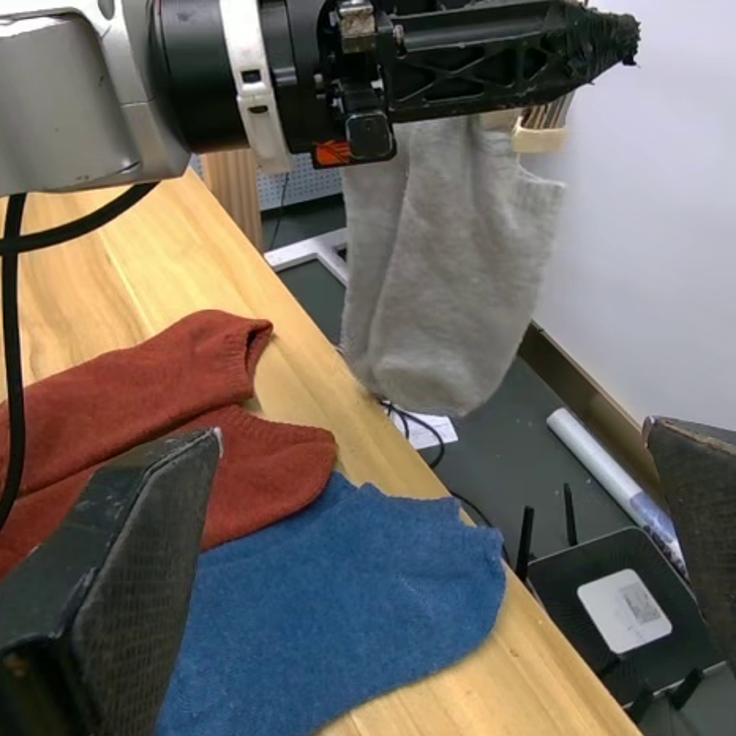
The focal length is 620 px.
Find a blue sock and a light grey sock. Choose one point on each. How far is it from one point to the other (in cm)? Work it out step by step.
Blue sock: pixel (348, 600), depth ≈ 27.2 cm
Light grey sock: pixel (479, 220), depth ≈ 25.9 cm
Difference across the image ≈ 17.5 cm
Depth difference = 27.2 - 25.9 = 1.3 cm
Straight-line distance = sqrt(difference across the image^2 + depth difference^2) = sqrt(17.5^2 + 1.3^2) = 17.5 cm
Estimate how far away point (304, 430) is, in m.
0.339
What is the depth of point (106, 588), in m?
0.063
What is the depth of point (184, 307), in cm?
42.2
